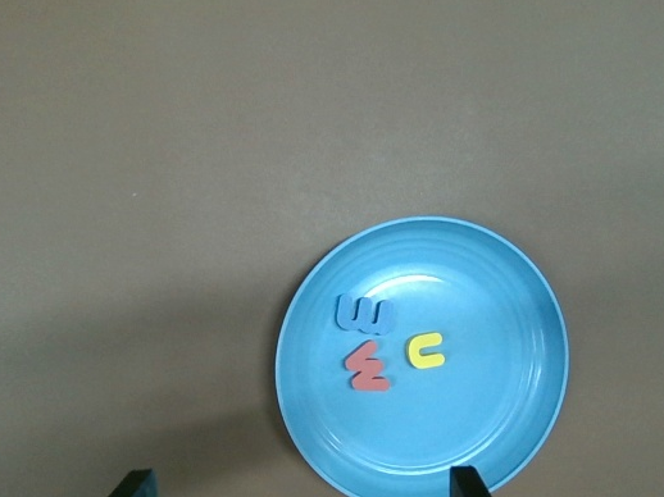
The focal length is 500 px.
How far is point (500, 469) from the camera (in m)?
0.34
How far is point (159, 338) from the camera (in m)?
0.33
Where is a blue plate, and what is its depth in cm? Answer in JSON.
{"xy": [421, 363], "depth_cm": 33.5}
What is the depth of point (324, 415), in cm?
33.4
